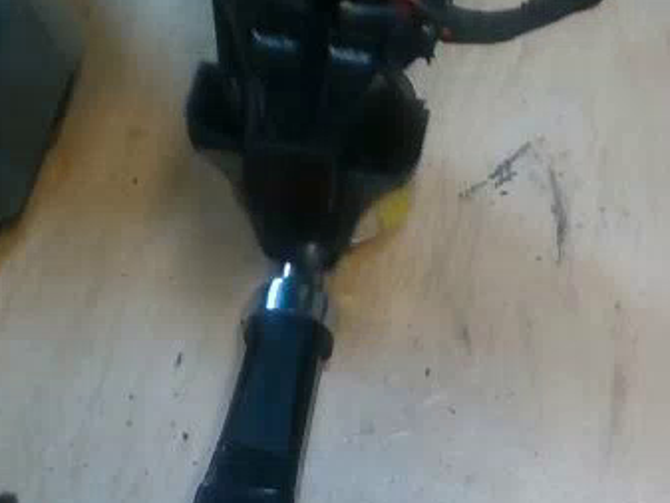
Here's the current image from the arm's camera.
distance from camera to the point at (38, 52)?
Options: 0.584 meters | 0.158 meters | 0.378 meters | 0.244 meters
0.378 meters
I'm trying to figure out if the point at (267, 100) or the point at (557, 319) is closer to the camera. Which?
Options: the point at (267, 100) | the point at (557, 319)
the point at (267, 100)
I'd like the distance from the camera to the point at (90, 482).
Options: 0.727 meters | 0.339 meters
0.339 meters
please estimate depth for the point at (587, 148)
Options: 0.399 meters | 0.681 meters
0.399 meters
